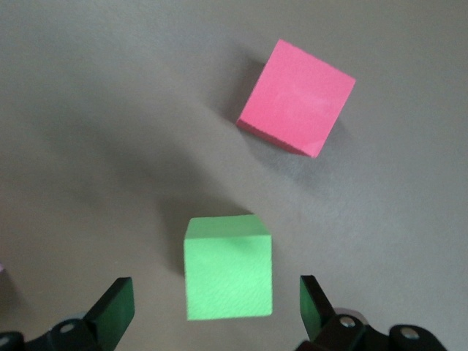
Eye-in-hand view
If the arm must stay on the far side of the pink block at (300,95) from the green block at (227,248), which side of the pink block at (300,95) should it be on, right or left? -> right
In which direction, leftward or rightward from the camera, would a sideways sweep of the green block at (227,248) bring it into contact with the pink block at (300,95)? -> rightward
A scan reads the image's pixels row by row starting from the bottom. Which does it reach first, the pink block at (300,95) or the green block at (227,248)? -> the green block
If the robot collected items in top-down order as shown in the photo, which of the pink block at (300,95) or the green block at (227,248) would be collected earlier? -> the pink block
